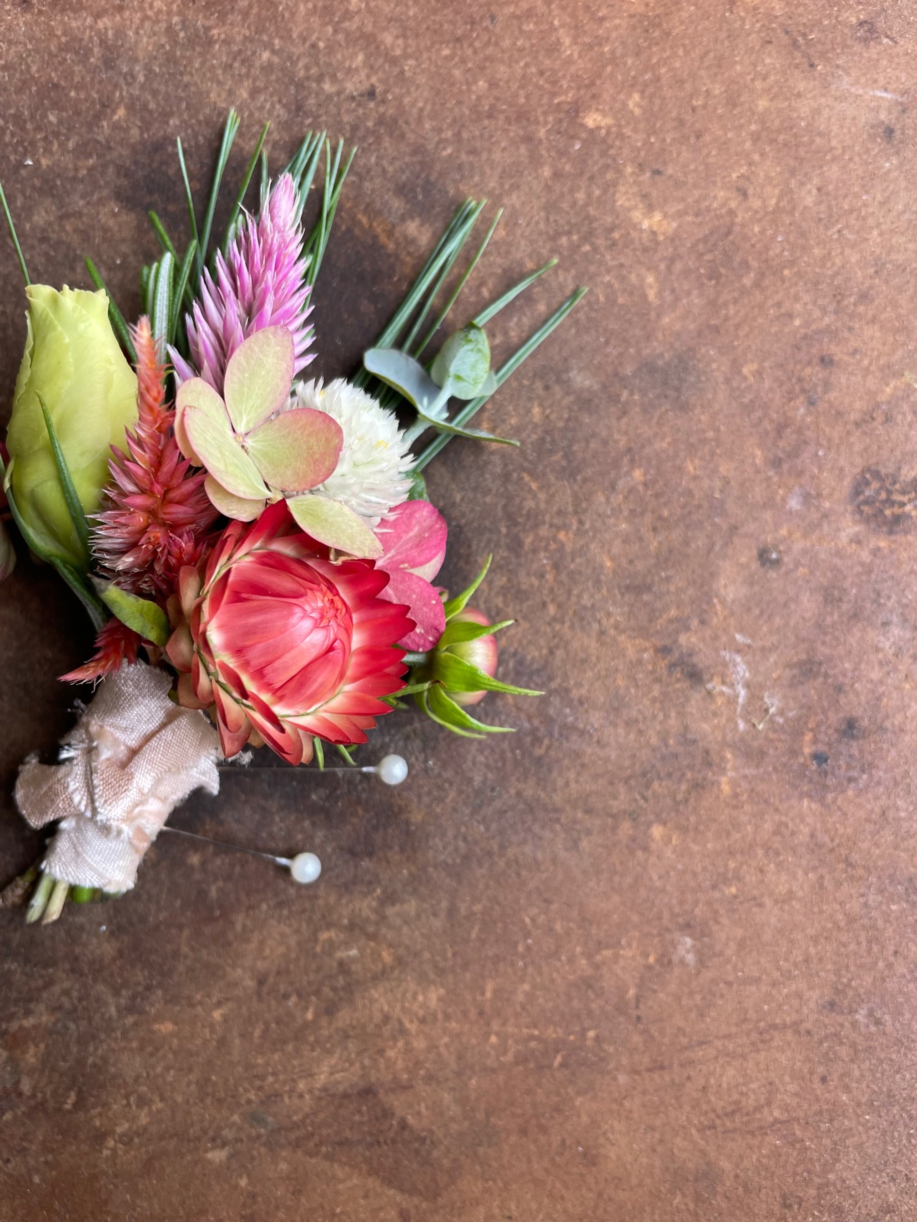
The blush ribbon wrap at (119, 780) length? Use meters.
Answer:
Approximately 0.044 m.
I'm curious how long the pink celosia plume at (147, 511) is. Use meters.
Answer:
Approximately 0.054 m.
What does the white globe amaranth flower at (361, 448) measure across? Use meters.
Answer:
Approximately 0.023 m.
What's the as-the-crow-flies distance from the blush ribbon wrap at (119, 780) to the pink celosia plume at (147, 511)? Use meters.
Answer:
Approximately 0.064 m.
Compare the depth of the blush ribbon wrap at (119, 780) and the white globe amaranth flower at (361, 448). Which is farther?
Answer:
The blush ribbon wrap.
The blush ribbon wrap at (119, 780) less wide than 0.04 m? Return a boolean.
Answer:
True
